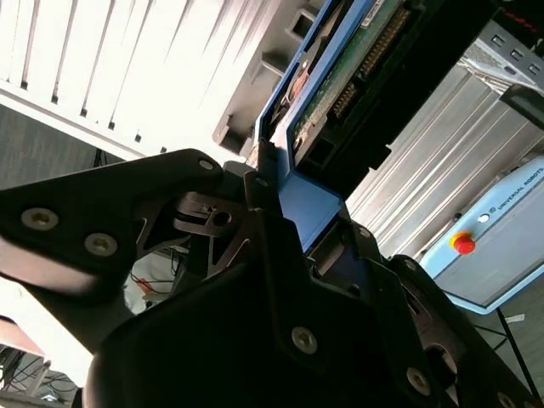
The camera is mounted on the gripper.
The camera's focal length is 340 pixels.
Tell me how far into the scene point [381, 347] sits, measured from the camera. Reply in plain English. Point [381, 347] sits 3.0 in from the camera.
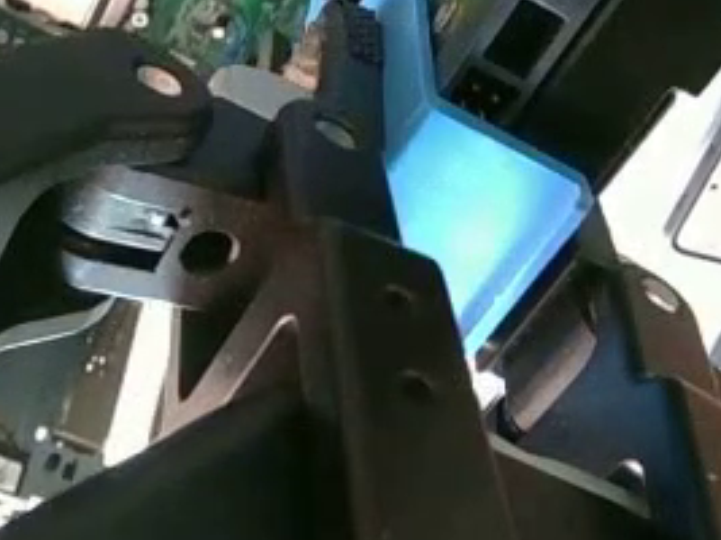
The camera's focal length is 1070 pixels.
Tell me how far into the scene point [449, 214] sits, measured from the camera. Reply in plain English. Point [449, 214] sits 5.1 in from the camera.
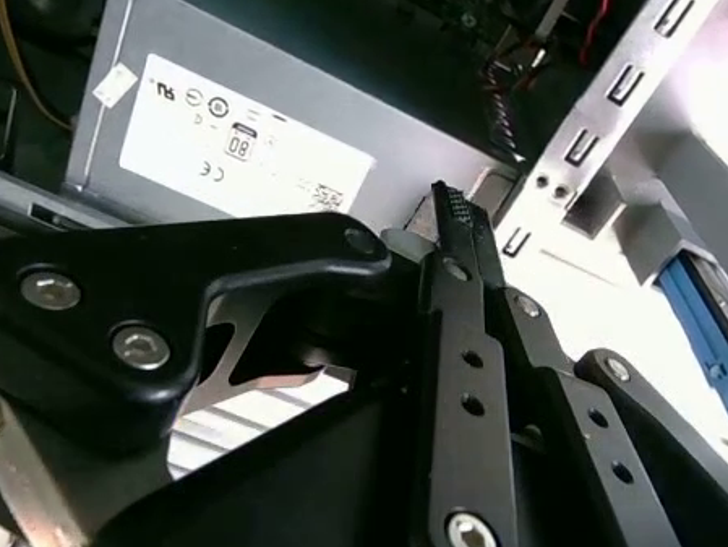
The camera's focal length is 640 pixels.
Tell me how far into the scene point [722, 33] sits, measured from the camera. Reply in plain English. Point [722, 33] sits 12.4 in from the camera.
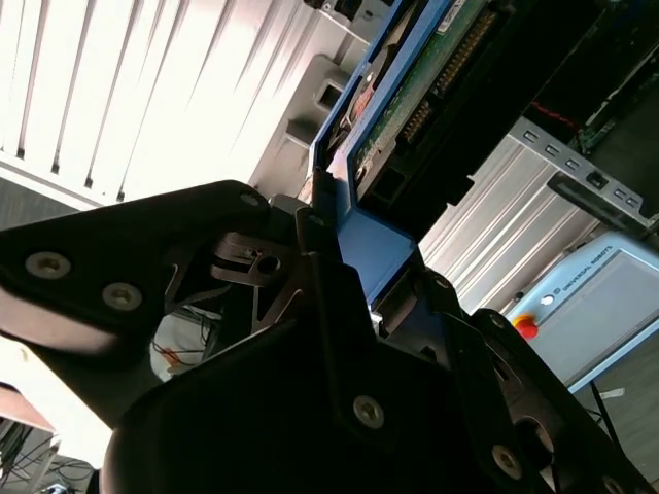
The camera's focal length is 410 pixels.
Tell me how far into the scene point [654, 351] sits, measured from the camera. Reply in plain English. Point [654, 351] sits 72.1 in from the camera.
